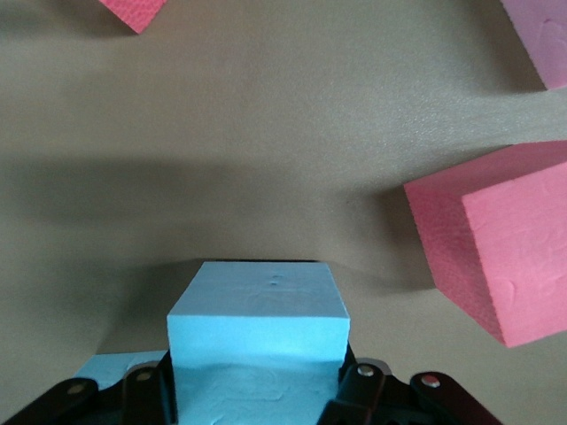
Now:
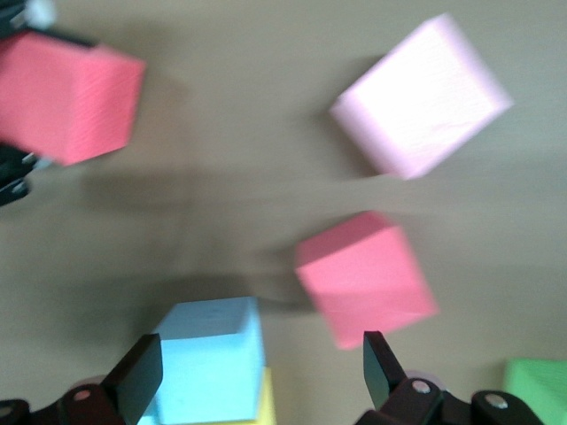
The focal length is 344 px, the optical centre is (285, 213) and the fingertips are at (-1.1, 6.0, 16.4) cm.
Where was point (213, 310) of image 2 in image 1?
[273, 276]
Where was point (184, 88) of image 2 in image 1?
out of view
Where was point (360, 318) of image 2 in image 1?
[544, 294]
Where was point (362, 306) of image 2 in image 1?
[554, 274]
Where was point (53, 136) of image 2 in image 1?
out of view
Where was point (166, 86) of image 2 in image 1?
out of view
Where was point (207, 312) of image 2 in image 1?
[263, 278]
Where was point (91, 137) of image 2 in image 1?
out of view
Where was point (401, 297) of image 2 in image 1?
out of view
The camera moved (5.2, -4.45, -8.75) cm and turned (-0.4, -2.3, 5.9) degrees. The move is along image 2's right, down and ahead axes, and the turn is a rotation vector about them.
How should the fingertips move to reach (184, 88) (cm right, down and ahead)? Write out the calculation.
Same point in image 1: out of view, so can't triangulate
Estimated depth ≈ 24.1 cm
Right of the camera = (x - centre x) × depth / focal length = (184 - 285) × 24.1 / 344 = -7.1 cm
Down from the camera = (y - centre y) × depth / focal length = (88 - 213) × 24.1 / 344 = -8.8 cm
Offset = (right, down, depth) - fingertips = (-7.1, -8.8, 24.1) - (-1.1, 6.0, 16.4) = (-6.0, -14.8, 7.7) cm
Would the fingertips close on that exact spot? no
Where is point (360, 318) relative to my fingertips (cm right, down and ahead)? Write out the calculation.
Same point in image 1: (544, 294)
Lens distortion: small
With the camera's turn undone = (544, 294) rotated by (0.4, 2.3, -5.9) degrees = (573, 265)
Shift in x = 573 - 360 = 213 px
Pixels from centre = 573 - 285 = 288 px
Depth = (focal length × move right - pixels from centre × move ahead) / shift = (344 × 5.2 - 288 × (-8.75)) / 213 = (1788.8 - (-2520)) / 213 = 4308.8 / 213 = 20.2 cm
Right of the camera = (x - centre x) × depth / focal length = (360 - 285) × 20.2 / 344 = 4.4 cm
Down from the camera = (y - centre y) × depth / focal length = (318 - 213) × 20.2 / 344 = 6.2 cm
Offset = (right, down, depth) - fingertips = (4.4, 6.2, 20.2) - (-1.1, 6.0, 16.4) = (5.5, 0.2, 3.8) cm
Would the fingertips close on that exact spot? no
